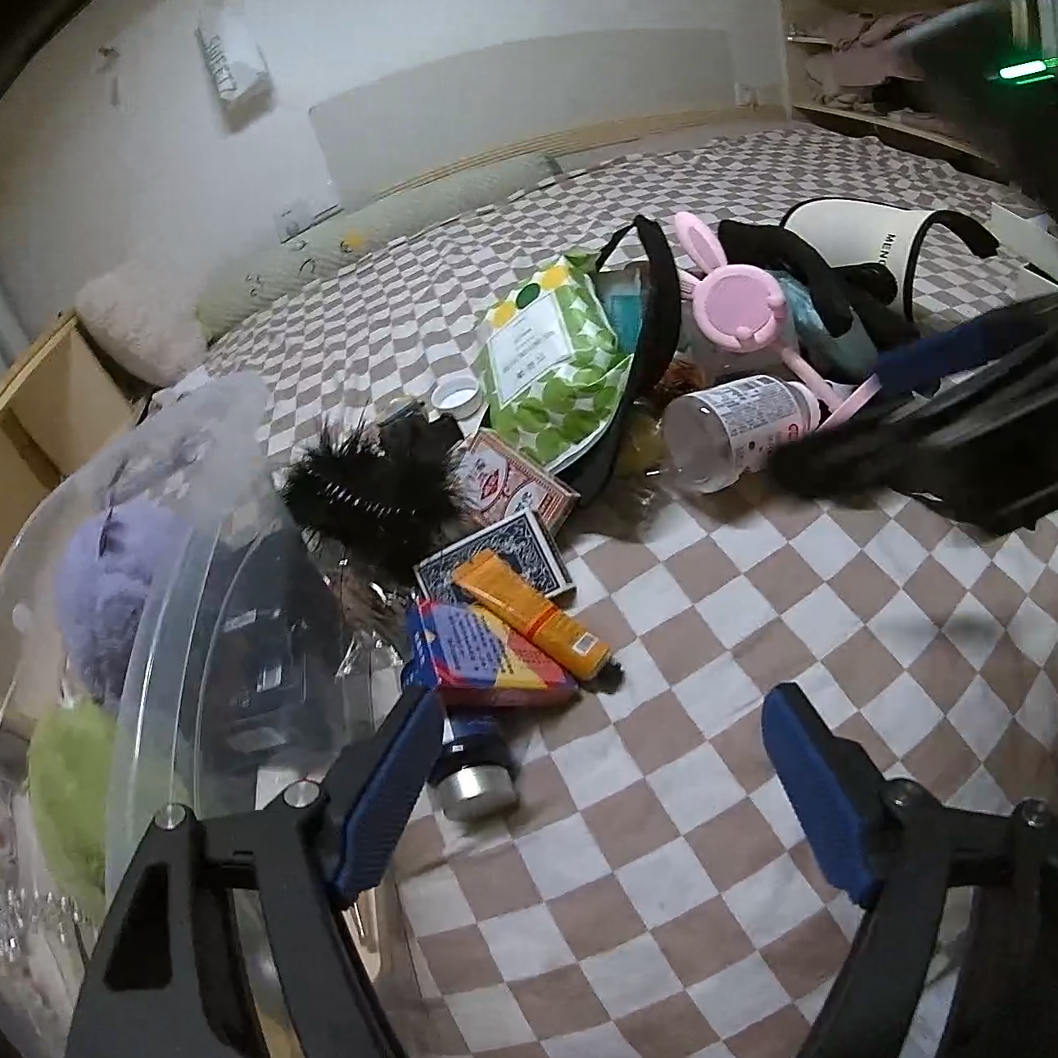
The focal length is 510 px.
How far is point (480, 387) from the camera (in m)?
0.471
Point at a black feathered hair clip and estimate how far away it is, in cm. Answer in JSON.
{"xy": [366, 498], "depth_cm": 33.1}
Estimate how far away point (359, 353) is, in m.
0.586
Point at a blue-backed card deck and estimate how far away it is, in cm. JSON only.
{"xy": [526, 545], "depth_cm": 31.4}
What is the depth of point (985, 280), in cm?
47.5
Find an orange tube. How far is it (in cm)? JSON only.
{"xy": [530, 612], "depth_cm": 27.9}
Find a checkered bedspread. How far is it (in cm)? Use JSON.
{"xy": [726, 653], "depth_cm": 27.8}
